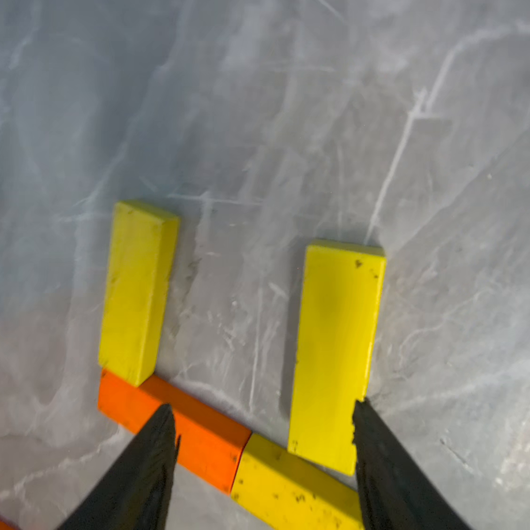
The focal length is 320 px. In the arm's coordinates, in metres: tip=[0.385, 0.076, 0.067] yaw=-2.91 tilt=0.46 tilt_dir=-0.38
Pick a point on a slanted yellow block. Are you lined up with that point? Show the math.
Slanted yellow block: at (336, 352)
Where the gripper would land: (303, 352)
Offset right in the picture ≈ 0.013 m
Offset up in the picture ≈ 0.003 m
Picture right, in the arm's axes = (cos(yaw), sin(yaw)) = (cos(-2.91), sin(-2.91)) = (-0.973, -0.230)
Picture up, in the arm's axes = (-sin(yaw), cos(yaw)) = (0.230, -0.973)
Move = offset right * picture right + offset up * picture up = 0.013 * (-0.973, -0.230) + 0.003 * (0.230, -0.973) = (-0.012, -0.006) m
Target = tip + move = (0.385, 0.076) + (-0.012, -0.006) = (0.373, 0.070) m
Length of the move = sqrt((-0.012)^2 + (-0.006)^2) = 0.013 m
Lined up (within 0.02 m)? 0.013 < 0.02, so yes
